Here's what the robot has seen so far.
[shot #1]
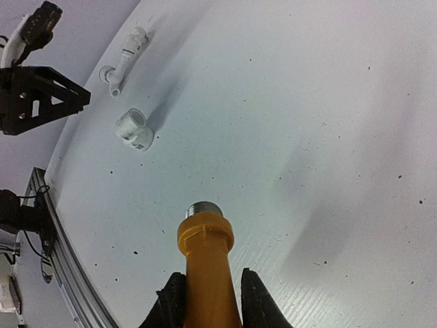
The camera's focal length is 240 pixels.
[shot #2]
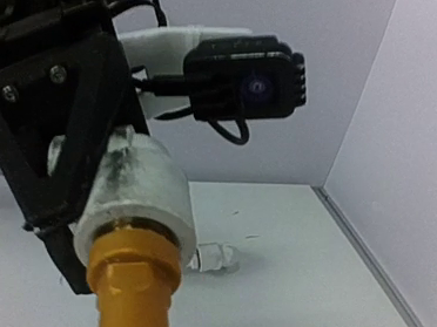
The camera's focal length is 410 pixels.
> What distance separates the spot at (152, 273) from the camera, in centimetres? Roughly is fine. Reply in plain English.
Around 10 centimeters.
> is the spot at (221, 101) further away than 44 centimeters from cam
no
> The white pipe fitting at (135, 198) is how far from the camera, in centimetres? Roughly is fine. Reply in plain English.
Roughly 11 centimeters.
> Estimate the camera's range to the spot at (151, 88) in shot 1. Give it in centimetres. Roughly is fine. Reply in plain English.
About 38 centimeters from the camera.
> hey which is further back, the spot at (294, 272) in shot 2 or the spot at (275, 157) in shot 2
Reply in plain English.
Probably the spot at (275, 157) in shot 2.
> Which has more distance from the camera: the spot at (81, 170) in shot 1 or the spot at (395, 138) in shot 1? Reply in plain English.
I think the spot at (81, 170) in shot 1.
